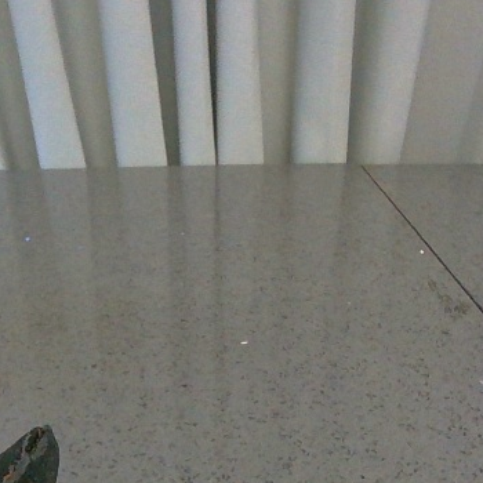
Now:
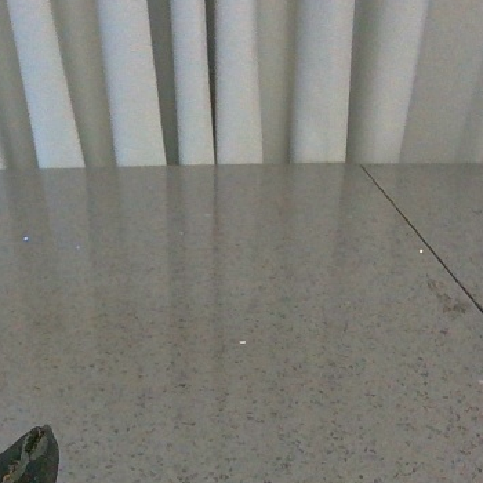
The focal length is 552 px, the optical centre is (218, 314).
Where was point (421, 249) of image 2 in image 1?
[422, 250]
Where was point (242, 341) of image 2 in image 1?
[243, 342]
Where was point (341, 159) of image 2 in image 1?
[342, 160]
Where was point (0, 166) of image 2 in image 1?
[2, 166]
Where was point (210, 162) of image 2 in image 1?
[211, 162]
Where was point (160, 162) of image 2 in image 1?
[162, 162]
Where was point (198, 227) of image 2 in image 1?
[199, 227]
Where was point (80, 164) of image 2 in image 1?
[82, 165]
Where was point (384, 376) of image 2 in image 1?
[385, 376]
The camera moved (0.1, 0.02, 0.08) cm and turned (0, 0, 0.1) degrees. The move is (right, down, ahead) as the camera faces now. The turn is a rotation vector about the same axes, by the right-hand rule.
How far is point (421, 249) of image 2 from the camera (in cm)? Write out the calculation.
Same point in image 1: (422, 250)
Lens distortion: small
Corrected for the turn = (422, 250) rotated by (0, 0, -0.1) degrees = (422, 250)
Disparity in x = 422 - 421 = 1 px, too small to triangulate
Estimated depth: about 46.4 cm
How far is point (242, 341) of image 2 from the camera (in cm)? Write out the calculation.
Same point in image 1: (243, 342)
Lens distortion: small
Corrected for the turn = (243, 342) rotated by (0, 0, -0.1) degrees = (243, 342)
Disparity in x = 243 - 242 = 1 px, too small to triangulate
Estimated depth: about 34.1 cm
